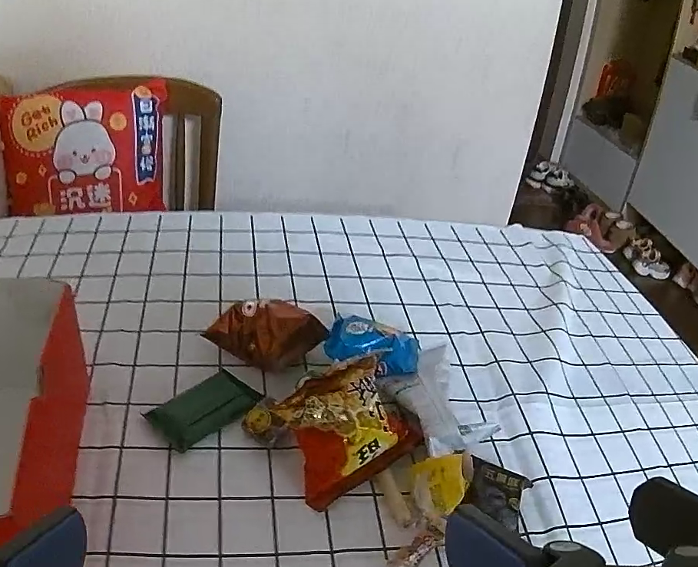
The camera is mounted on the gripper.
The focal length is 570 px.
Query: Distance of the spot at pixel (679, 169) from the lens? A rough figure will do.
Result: 229 cm
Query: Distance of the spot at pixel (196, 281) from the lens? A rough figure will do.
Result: 59 cm
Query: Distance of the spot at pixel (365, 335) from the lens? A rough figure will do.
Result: 50 cm
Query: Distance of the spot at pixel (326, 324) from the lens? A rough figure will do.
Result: 57 cm
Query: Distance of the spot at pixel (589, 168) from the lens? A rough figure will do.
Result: 294 cm
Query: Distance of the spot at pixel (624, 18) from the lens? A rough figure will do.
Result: 274 cm
